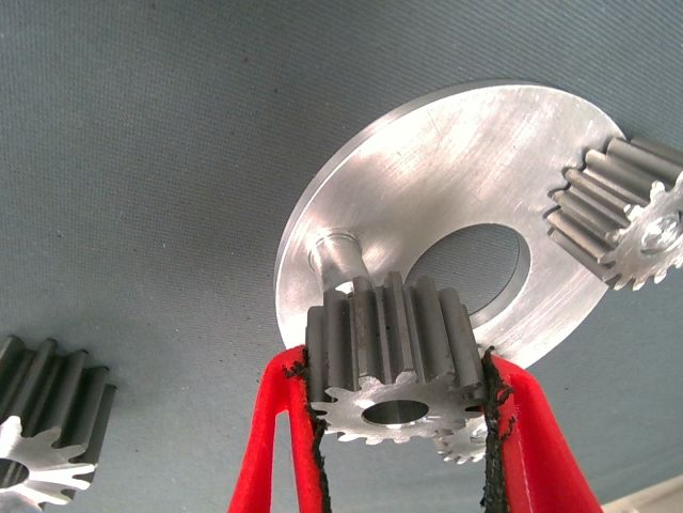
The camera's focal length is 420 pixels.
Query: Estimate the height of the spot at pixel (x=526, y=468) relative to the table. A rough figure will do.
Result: Its height is 84mm.
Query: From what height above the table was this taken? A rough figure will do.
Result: The camera is at 113mm.
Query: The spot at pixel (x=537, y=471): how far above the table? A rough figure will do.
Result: Its height is 86mm.
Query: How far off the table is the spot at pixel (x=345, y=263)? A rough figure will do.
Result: It's 19mm up.
